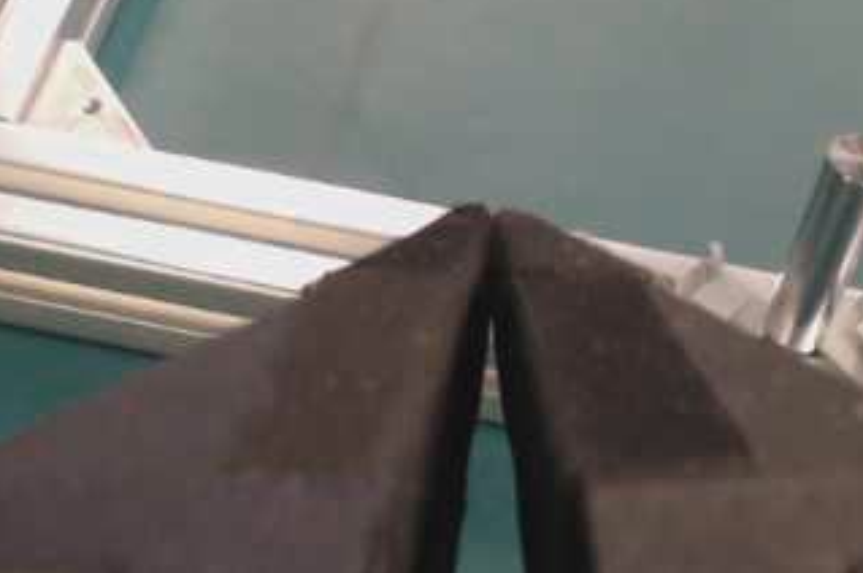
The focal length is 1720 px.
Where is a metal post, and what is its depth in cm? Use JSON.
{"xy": [856, 171], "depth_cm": 29.7}
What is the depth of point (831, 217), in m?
0.306
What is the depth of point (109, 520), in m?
0.083
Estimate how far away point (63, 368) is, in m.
0.348
